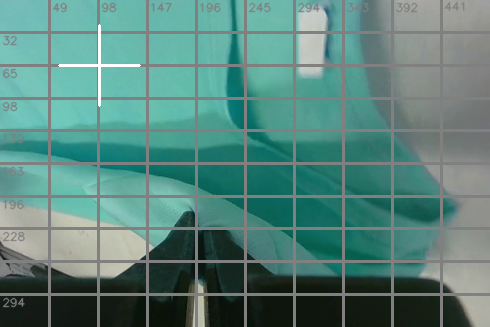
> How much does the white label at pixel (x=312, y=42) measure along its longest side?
about 2.9 cm
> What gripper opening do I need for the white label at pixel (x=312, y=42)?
about 1.2 cm
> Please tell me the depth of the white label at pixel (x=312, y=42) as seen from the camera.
about 14.6 cm
